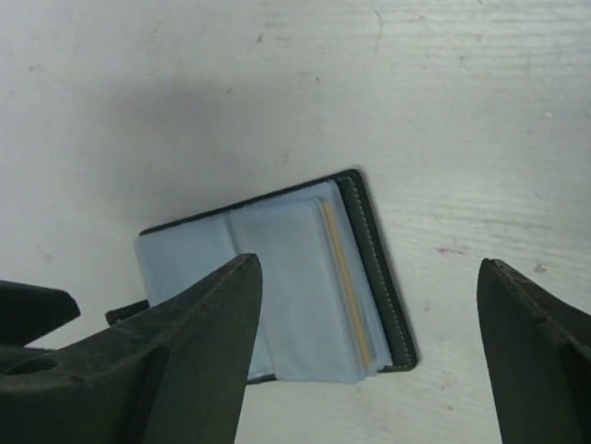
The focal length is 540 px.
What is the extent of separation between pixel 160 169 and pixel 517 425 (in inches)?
10.65

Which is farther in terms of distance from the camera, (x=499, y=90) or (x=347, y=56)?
(x=347, y=56)

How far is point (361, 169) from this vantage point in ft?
0.854

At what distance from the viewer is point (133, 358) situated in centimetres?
8.2

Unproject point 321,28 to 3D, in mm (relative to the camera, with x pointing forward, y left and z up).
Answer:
(253, -13, 91)

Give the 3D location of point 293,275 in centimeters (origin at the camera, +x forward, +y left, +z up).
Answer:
(28.5, 0.0, -2.8)

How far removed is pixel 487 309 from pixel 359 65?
15.2 cm

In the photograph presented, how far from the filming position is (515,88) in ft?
0.693

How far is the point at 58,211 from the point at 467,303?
28.6 centimetres

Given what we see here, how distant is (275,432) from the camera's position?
33.7cm

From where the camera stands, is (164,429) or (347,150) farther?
(347,150)

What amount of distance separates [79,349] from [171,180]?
248 mm

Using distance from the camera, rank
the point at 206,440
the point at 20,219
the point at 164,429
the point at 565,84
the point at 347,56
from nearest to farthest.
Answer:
the point at 164,429, the point at 206,440, the point at 565,84, the point at 347,56, the point at 20,219

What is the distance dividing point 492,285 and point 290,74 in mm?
177

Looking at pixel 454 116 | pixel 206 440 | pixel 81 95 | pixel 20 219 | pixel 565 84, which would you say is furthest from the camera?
pixel 20 219

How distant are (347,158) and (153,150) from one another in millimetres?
129

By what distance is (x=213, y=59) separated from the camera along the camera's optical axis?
0.958 ft

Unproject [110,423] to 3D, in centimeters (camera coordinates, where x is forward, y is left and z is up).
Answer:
(6.9, 2.1, -2.4)

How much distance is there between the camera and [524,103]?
211mm

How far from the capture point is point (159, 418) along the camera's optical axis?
83mm

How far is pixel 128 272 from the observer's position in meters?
0.373

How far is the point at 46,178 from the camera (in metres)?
0.394
